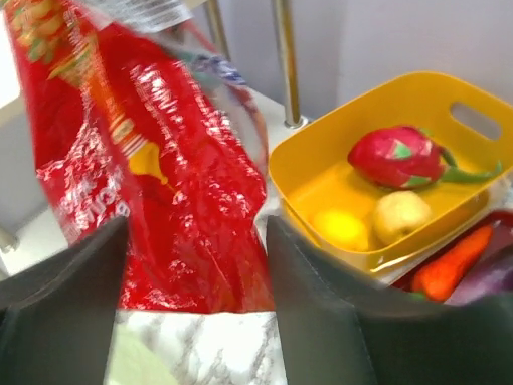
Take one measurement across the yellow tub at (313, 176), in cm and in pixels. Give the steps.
Actual size ≈ 23.3 cm
Opposite edges: (366, 94), (450, 239)
Apparent size = √((450 - 366)² + (239 - 94)²) = 168 px
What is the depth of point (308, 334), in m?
0.087
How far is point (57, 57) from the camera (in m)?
0.164
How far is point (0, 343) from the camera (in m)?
0.061
